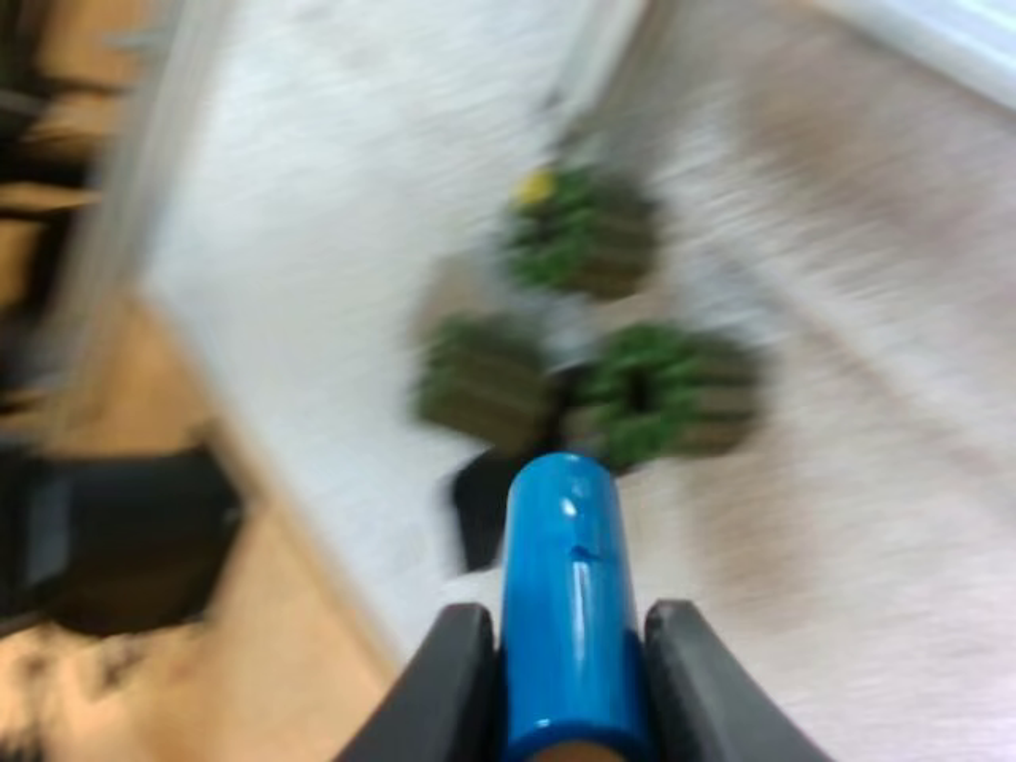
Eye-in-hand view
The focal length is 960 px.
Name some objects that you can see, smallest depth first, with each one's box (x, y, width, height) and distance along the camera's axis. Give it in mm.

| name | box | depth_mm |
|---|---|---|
| black plastic object | [645, 600, 184, 162] | 77 |
| black plastic object | [337, 605, 163, 157] | 78 |
| small green potted plant | [581, 324, 175, 146] | 281 |
| small green potted plant | [508, 168, 149, 132] | 305 |
| black plastic object | [449, 449, 81, 123] | 370 |
| black plastic object | [0, 446, 243, 191] | 478 |
| black chair | [0, 0, 122, 187] | 1614 |

